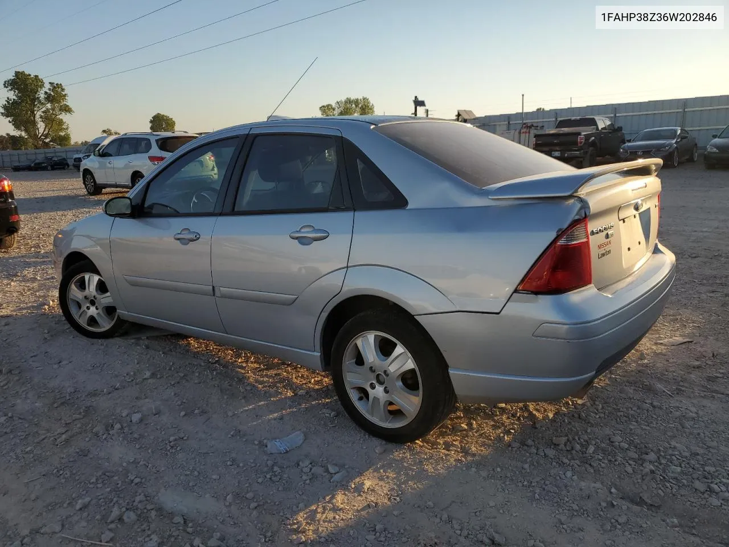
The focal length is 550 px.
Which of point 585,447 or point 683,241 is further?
point 683,241

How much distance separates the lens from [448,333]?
2555 millimetres

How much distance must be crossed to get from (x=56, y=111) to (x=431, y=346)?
8993cm

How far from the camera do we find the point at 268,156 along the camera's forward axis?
11.2 feet

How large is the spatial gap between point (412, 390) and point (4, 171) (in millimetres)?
58631

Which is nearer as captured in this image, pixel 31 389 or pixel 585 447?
pixel 585 447

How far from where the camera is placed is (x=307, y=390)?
11.8 feet

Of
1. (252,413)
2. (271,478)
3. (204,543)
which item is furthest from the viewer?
(252,413)

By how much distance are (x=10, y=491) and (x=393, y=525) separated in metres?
1.83

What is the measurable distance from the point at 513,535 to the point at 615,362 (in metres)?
0.96

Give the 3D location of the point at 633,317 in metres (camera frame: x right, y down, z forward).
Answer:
(1.27, 0.21, 2.61)

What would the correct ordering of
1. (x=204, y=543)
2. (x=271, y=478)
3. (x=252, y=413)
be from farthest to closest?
(x=252, y=413)
(x=271, y=478)
(x=204, y=543)

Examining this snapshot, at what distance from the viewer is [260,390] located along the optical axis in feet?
11.9

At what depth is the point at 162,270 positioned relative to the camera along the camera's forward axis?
12.5ft

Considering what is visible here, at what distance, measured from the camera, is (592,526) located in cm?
229

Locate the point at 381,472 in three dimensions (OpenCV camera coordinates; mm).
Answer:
(85, 980, 2723)

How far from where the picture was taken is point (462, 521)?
7.73 ft

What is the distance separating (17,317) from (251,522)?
401 centimetres

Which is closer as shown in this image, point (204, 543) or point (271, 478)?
point (204, 543)

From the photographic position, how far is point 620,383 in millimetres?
3502

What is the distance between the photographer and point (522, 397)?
8.26 ft

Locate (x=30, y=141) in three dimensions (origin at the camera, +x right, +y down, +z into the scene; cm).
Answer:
(-4710, -1867, 7800)

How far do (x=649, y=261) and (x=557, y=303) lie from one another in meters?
1.09
